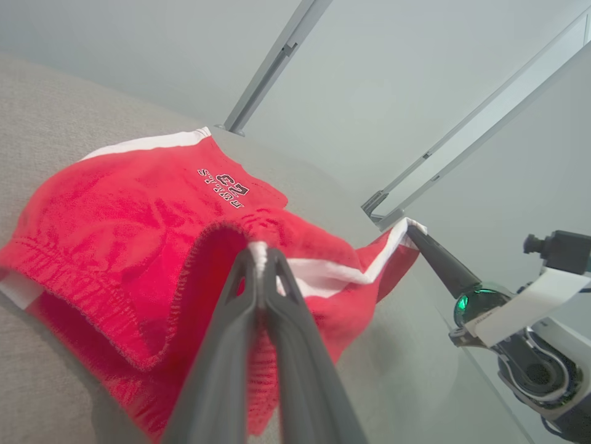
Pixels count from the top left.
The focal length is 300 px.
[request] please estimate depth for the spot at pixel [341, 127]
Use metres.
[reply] About 1.028 metres.
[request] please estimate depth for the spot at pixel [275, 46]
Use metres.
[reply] About 0.713 metres.
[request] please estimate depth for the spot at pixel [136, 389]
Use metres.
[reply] About 0.135 metres.
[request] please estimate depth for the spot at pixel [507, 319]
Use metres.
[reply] About 0.235 metres.
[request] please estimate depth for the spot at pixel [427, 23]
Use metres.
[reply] About 0.854 metres.
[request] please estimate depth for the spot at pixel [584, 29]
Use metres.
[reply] About 1.085 metres.
